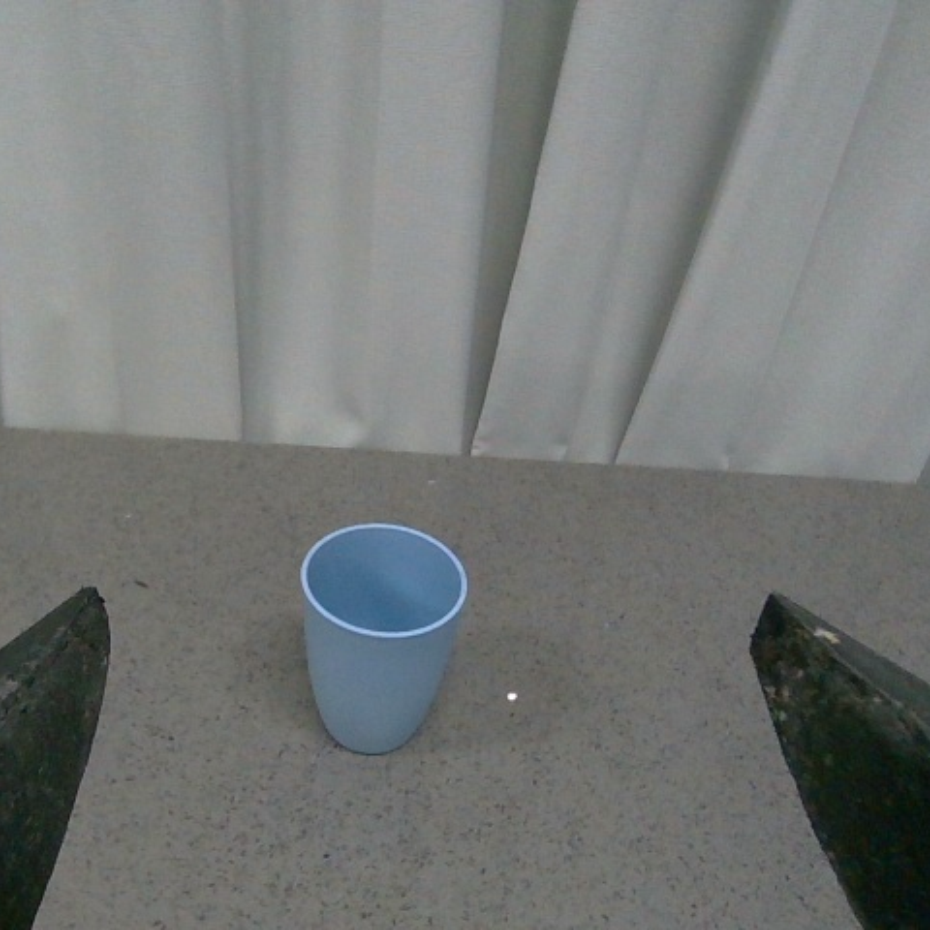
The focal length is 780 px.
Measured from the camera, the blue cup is 417 mm away.
